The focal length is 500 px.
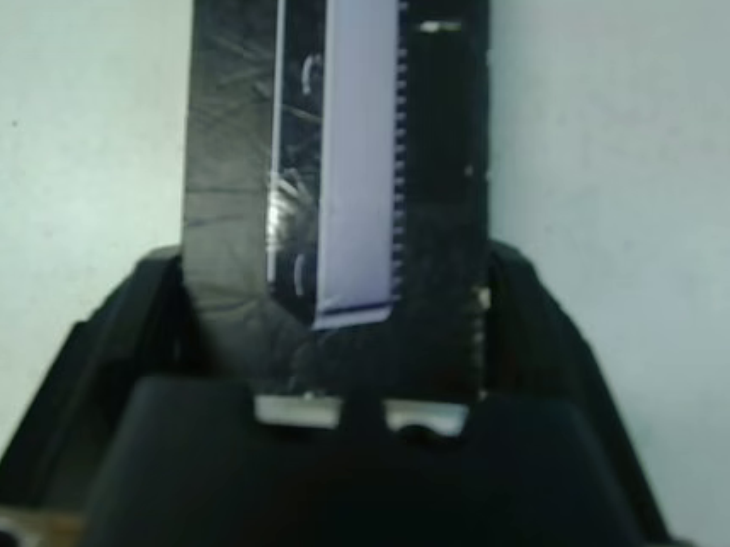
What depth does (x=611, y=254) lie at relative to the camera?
136 mm

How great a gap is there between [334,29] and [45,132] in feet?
0.294

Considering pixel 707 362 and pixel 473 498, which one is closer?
pixel 473 498

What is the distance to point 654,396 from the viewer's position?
13.3 cm

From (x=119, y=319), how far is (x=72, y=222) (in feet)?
0.231

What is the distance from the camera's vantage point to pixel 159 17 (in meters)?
0.143

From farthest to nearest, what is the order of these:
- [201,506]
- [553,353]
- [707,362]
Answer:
[707,362] → [553,353] → [201,506]

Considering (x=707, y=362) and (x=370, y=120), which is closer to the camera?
(x=370, y=120)

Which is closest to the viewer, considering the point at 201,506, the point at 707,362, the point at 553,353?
the point at 201,506

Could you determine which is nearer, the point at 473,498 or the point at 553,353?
the point at 473,498

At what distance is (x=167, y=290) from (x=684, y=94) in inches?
5.64

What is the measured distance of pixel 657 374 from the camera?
13.3 centimetres

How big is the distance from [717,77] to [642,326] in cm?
7.2

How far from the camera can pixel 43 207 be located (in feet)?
0.438

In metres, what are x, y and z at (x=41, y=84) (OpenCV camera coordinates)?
(-0.091, -0.053, 0.138)

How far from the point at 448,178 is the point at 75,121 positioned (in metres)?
0.107

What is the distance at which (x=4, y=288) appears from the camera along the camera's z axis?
0.130m

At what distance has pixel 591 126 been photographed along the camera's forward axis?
0.140 metres

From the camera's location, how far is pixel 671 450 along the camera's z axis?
132mm

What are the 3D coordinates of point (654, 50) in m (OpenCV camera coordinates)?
(0.078, -0.060, 0.145)

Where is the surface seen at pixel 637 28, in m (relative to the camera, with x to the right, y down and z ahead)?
(0.074, -0.067, 0.145)

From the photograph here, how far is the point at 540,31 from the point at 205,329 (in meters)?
0.119

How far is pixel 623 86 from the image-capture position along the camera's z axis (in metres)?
0.142
